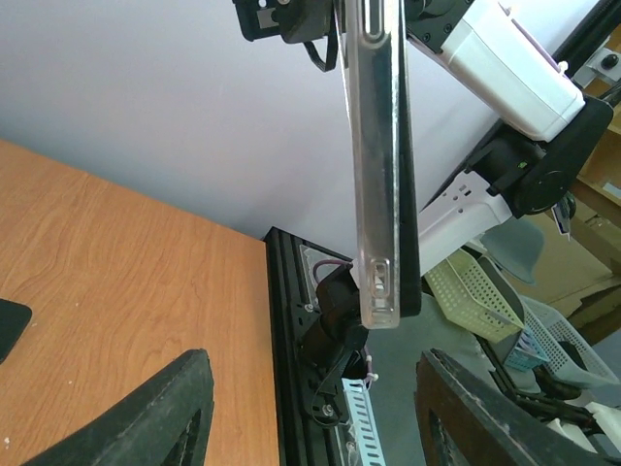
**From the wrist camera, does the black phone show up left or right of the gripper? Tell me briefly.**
Left, that's it.

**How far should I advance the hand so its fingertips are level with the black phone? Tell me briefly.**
Around 23.1 centimetres forward.

